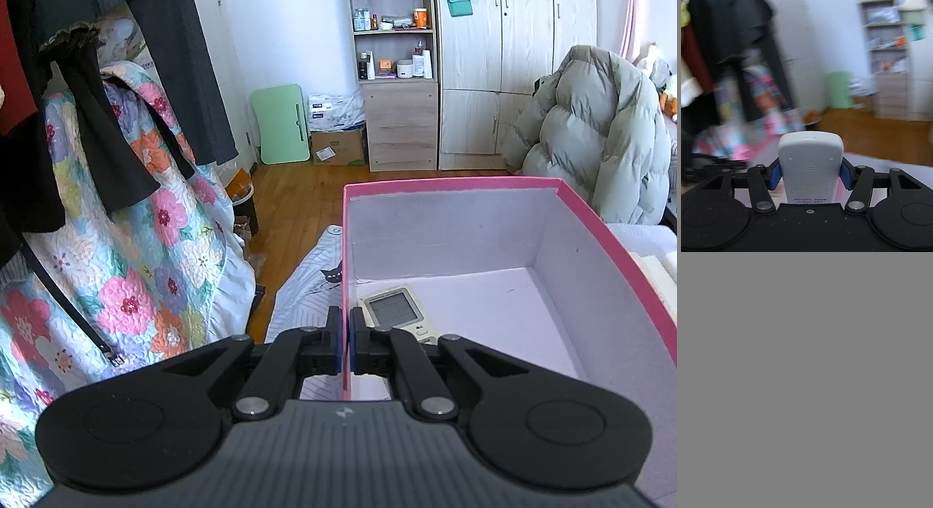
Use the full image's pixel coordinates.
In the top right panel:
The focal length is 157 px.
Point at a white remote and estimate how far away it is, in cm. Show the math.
Pixel: (810, 160)
Edges: (781, 168), (840, 167)
Size in pixels = sqrt((840 - 781)^2 + (168 - 167)^2) = 59 px
Physical size ≈ 4.6 cm
Depth = focal length * physical size / size in pixels = 157 * 4.6 / 59 = 12.2 cm
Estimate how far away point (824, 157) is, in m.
0.113
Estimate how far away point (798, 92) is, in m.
2.030
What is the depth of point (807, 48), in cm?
209.5
